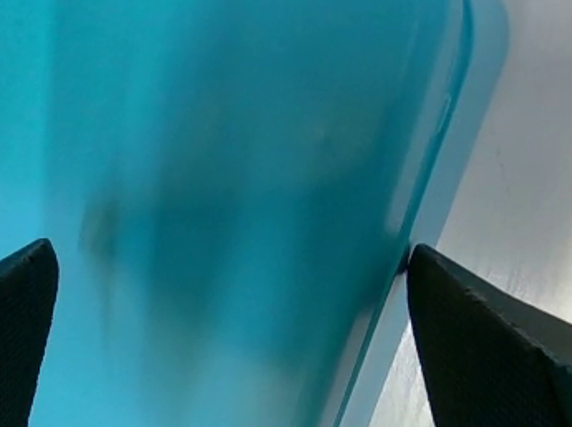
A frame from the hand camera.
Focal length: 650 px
Straight-line range from the fingertips to the teal box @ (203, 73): 44 mm.
